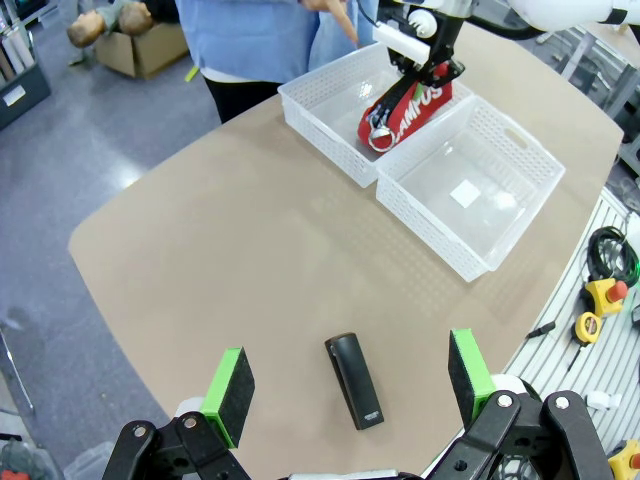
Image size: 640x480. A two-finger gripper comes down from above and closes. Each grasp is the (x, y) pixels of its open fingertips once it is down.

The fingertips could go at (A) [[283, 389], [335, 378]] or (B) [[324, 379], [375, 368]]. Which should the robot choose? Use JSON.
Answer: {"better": "B", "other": "finger_hits_object"}

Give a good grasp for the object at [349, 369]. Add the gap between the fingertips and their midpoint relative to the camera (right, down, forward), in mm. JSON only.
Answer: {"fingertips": [[332, 387], [372, 373]], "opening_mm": 52, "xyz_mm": [39, 165, 421]}

